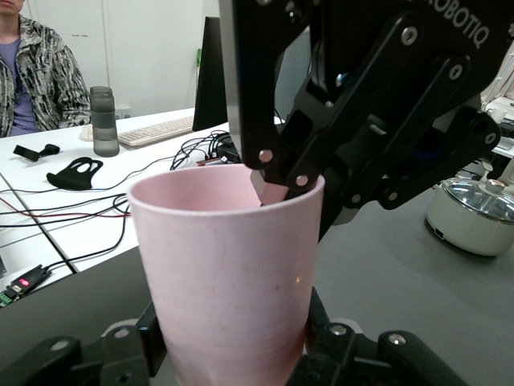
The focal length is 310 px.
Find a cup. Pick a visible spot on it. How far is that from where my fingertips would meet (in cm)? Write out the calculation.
Where the fingertips would meet: pixel (240, 314), depth ≈ 16.4 cm
Cup: pixel (229, 261), depth ≈ 8.5 cm
Ahead = object depth − fingertip depth = 8.5 − 16.4 = -7.9 cm
Right of the fingertips ≈ 0.2 cm
Down from the fingertips ≈ -4.5 cm
Total distance = √(ahead² + right² + down²) = √((-7.9)² + 0.2² + (-4.5)²) = 9.1 cm
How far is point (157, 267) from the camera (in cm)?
9.3
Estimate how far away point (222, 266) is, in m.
0.09
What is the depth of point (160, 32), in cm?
227.1
